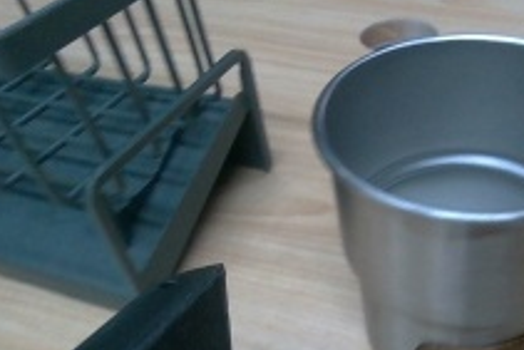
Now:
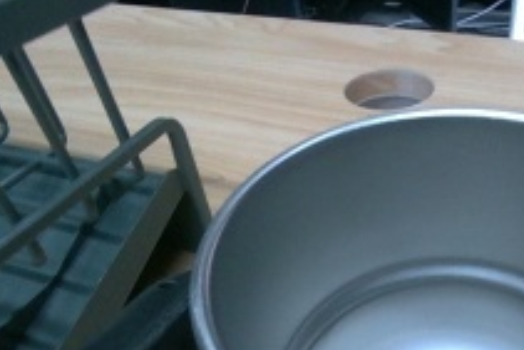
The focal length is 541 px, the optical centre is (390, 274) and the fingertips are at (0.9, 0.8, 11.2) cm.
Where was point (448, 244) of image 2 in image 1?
[457, 134]
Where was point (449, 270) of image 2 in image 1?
[461, 155]
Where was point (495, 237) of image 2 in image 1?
[494, 129]
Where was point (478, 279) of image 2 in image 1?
[481, 161]
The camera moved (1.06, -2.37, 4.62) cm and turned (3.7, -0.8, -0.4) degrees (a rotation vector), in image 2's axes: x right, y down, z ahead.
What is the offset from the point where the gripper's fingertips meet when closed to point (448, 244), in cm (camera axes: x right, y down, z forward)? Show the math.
In image 1: (457, 134)
Lens distortion: small
Without the rotation = (457, 134) rotated by (-3.7, 0.8, 0.4) degrees = (465, 171)
Shift in y = 171 - 244 = -73 px
Pixels from centre = 171 - 274 = -103 px
Depth = (focal length * move down - pixels from centre * move ahead) / shift = (541 * (-2.37) - (-103) * 4.62) / (-73) = (-1282.17 - (-475.86)) / (-73) = -806.31 / (-73) = 11.0 cm
Right of the camera = (x - centre x) * depth / focal length = (448 - 390) * 11.0 / 541 = 1.2 cm
Down from the camera = (y - centre y) * depth / focal length = (244 - 274) * 11.0 / 541 = -0.6 cm
From the fingertips = (right, down, depth) - fingertips = (1.2, -0.6, 11.0) - (0.9, 0.8, 11.2) = (0.3, -1.4, -0.2) cm
Between the fingers? maybe
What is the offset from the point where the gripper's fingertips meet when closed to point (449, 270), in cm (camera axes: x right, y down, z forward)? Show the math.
In image 1: (461, 155)
Lens distortion: small
Without the rotation = (461, 155) rotated by (-3.7, 0.8, 0.4) degrees = (469, 191)
Shift in y = 191 - 270 = -79 px
Pixels from centre = 191 - 274 = -83 px
Depth = (focal length * move down - pixels from centre * move ahead) / shift = (541 * (-2.37) - (-83) * 4.62) / (-79) = (-1282.17 - (-383.46)) / (-79) = -898.71 / (-79) = 11.4 cm
Right of the camera = (x - centre x) * depth / focal length = (449 - 390) * 11.4 / 541 = 1.2 cm
Down from the camera = (y - centre y) * depth / focal length = (270 - 274) * 11.4 / 541 = -0.1 cm
From the fingertips = (right, down, depth) - fingertips = (1.2, -0.1, 11.4) - (0.9, 0.8, 11.2) = (0.3, -0.9, 0.2) cm
Between the fingers? yes
